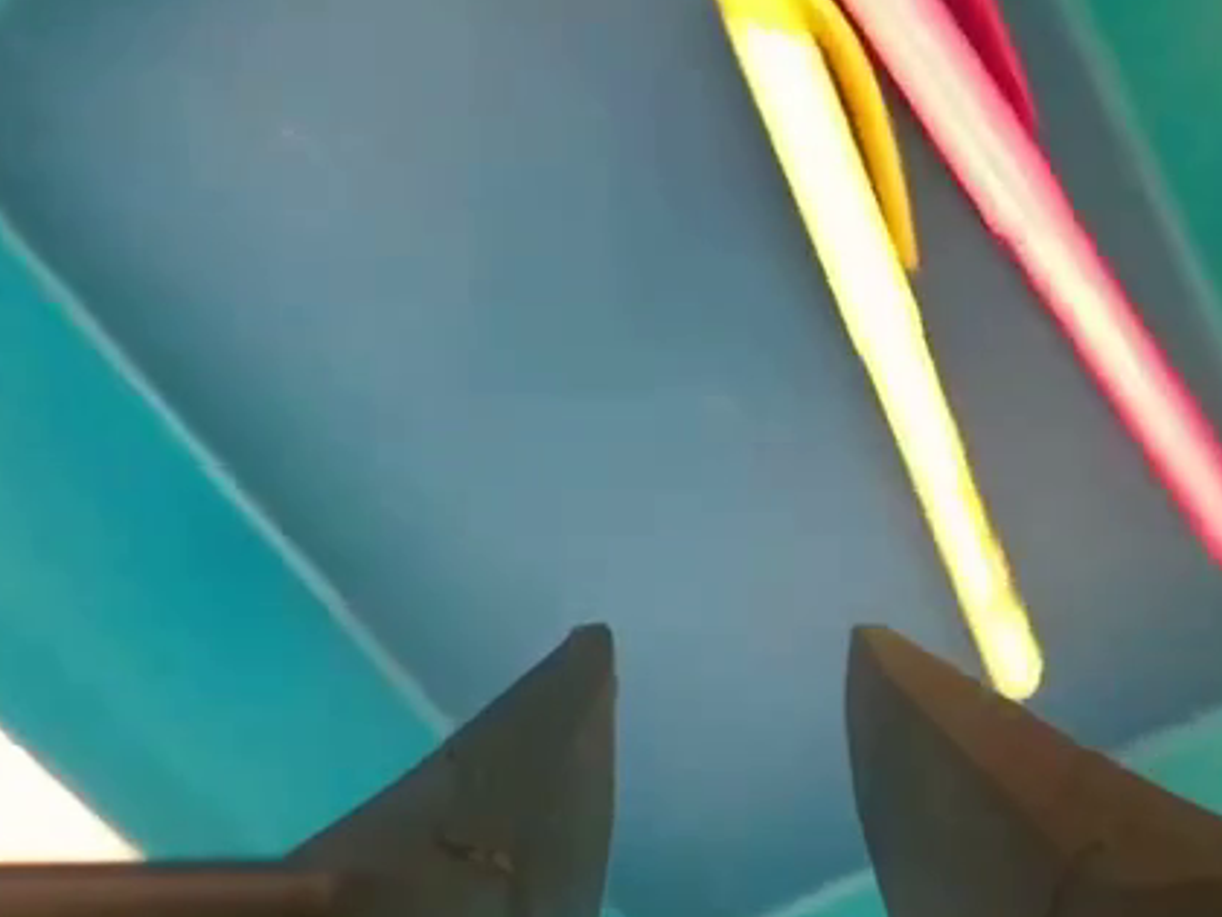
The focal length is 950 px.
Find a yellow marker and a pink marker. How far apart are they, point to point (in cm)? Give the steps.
Yellow marker: at (891, 344), depth ~ 15.5 cm
Pink marker: at (1063, 298), depth ~ 15.1 cm
Offset across the image ~ 2.8 cm
Depth offset = 15.5 - 15.1 = 0.4 cm
Total distance = sqrt(offset across the image**2 + depth offset**2) = sqrt(2.8**2 + 0.4**2) = 2.8 cm
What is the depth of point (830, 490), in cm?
17.7
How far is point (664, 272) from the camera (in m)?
0.163
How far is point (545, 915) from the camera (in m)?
0.062
